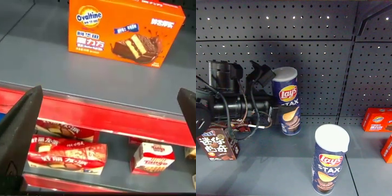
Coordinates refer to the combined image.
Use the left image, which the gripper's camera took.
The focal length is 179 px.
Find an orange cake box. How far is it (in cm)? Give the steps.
Location: (124, 32)
Edges: (68, 29), (177, 35)
Apparent size = sqrt((177 - 68)**2 + (35 - 29)**2) = 109 px
True size ~ 18.0 cm
Distance = focal length * true size / apparent size = 179 * 18.0 / 109 = 29.6 cm
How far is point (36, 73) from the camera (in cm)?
28.7
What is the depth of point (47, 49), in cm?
33.4
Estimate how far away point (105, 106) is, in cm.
26.5
